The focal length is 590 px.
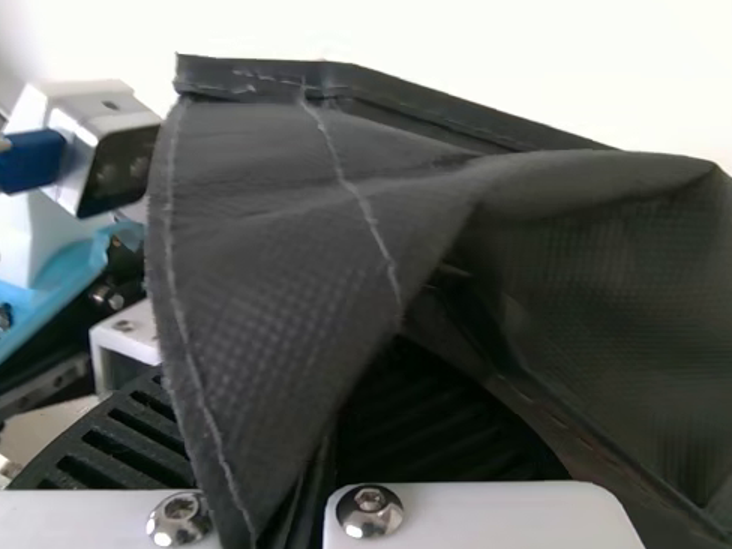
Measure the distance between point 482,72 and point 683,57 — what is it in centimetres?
21.7

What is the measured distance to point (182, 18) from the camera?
0.898 meters

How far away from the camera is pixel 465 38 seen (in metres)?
0.649

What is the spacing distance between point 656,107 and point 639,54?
0.057 m

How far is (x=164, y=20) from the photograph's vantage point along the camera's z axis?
0.920 m

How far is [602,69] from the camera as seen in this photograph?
56.6 centimetres

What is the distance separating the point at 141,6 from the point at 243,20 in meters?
0.213

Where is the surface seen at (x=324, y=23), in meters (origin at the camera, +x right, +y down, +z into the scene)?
(-0.053, -0.322, 0.762)

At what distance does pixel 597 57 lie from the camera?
1.835ft

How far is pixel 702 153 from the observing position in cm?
56.4

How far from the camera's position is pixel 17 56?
1.263 meters

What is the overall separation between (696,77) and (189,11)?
69.5 cm

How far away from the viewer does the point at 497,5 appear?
1.940 feet

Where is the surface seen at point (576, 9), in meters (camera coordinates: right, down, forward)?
(0.188, -0.237, 0.535)

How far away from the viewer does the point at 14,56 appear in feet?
4.168

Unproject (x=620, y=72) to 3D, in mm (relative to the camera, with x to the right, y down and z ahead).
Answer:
(237, -188, 557)
